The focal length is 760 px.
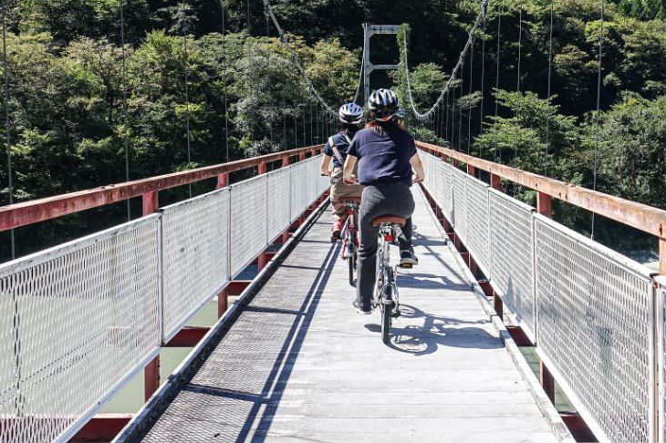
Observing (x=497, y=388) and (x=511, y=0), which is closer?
(x=497, y=388)

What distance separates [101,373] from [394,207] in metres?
1.65

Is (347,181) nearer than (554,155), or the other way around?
(347,181)

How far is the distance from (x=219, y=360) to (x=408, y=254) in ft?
3.31

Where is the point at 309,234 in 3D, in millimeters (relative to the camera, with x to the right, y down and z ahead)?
(-232, 131, 7835)

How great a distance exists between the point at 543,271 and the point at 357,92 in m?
26.5

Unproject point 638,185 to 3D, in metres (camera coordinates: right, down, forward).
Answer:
(12.29, -1.45, 29.70)

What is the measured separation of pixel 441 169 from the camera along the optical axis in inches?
311

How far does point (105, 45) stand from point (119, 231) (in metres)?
28.6

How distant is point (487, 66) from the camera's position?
42677 millimetres

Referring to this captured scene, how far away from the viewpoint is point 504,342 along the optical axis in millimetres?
3434

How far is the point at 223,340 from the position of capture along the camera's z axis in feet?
12.0

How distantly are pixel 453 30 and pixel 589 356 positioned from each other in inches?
1725

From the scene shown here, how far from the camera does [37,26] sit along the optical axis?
31.5 metres

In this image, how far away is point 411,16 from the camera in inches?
1692

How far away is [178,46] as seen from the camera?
96.6ft

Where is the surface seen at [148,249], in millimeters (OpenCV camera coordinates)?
(-670, 99, 2814)

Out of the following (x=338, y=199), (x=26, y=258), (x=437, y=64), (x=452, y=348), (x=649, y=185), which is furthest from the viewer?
(x=437, y=64)

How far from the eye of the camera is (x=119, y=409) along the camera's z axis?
1103 cm

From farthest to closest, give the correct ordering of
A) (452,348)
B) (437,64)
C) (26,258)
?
(437,64) > (452,348) > (26,258)

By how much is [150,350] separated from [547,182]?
1.60 metres

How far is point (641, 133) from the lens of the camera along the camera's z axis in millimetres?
30348
